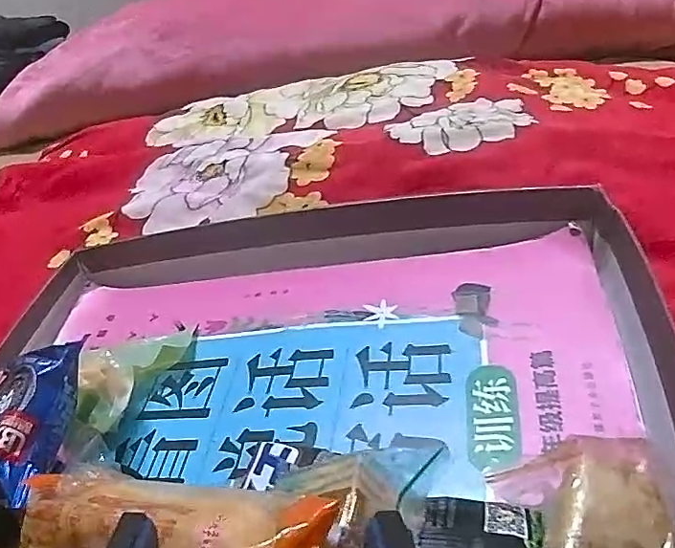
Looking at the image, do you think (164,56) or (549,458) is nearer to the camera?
(549,458)

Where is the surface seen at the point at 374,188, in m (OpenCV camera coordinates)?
(0.024, -0.054, 0.369)

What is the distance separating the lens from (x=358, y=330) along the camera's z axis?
264 millimetres

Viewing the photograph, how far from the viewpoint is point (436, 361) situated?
23.9 cm

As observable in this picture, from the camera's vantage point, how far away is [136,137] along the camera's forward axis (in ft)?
1.922

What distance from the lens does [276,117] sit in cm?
52.6

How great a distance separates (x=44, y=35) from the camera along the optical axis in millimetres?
1975

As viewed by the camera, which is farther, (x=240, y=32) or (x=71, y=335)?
(x=240, y=32)

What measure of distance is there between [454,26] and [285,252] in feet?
1.329

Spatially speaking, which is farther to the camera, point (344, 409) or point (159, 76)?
point (159, 76)

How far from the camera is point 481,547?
0.464ft

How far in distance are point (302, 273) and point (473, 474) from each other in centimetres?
15.4

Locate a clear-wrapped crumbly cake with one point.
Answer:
(606, 538)

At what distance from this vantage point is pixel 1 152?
2.745 feet

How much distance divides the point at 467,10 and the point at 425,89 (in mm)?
186

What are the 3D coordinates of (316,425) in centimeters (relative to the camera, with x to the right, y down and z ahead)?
(-0.8, 5.8, 22.2)

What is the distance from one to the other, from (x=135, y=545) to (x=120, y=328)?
0.753 feet

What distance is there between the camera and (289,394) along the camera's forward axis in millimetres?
238
